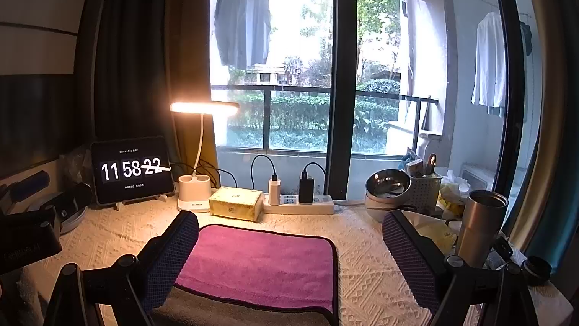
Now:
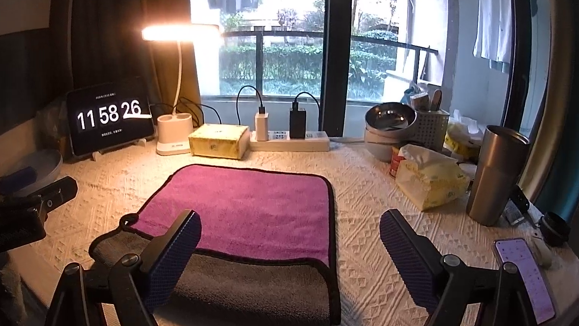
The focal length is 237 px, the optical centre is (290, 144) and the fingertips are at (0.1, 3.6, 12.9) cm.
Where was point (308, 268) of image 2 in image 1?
[316, 314]
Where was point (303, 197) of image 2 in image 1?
[311, 257]
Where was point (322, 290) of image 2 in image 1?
out of view
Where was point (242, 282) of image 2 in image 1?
[265, 324]
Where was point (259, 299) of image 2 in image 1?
out of view
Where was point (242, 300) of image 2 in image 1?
out of view
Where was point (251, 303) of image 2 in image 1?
out of view
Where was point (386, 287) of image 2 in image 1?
out of view
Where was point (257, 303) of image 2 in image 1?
out of view
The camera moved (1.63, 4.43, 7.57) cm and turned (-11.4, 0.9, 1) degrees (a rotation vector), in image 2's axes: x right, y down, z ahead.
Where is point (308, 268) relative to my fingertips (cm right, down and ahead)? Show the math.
Match in image 1: (316, 314)
Lens distortion: too large to triangulate
Depth: about 22.7 cm
Right of the camera: about 2.0 cm
Down from the camera: about 13.2 cm
From the fingertips = (right, down, depth) - fingertips = (2.0, 13.2, 22.7) - (0.1, 3.6, 12.9) = (1.9, 9.6, 9.8) cm
Between the fingers? no
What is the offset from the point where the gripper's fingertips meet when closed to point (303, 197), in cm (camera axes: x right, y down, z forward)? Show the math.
Match in image 1: (311, 257)
Lens distortion: small
With the camera's turn undone = (311, 257) rotated by (11.4, -0.9, -1) degrees = (307, 203)
Parallax in y = 203 - 197 = 6 px, too small to triangulate
Depth: about 37.2 cm
Right of the camera = (x - centre x) * depth / focal length = (303 - 290) * 37.2 / 237 = 2.0 cm
Down from the camera = (y - centre y) * depth / focal length = (197 - 144) * 37.2 / 237 = 8.3 cm
From the fingertips = (right, down, depth) - fingertips = (2.0, 8.3, 37.2) - (0.1, 3.6, 12.9) = (1.9, 4.7, 24.3) cm
Between the fingers? no
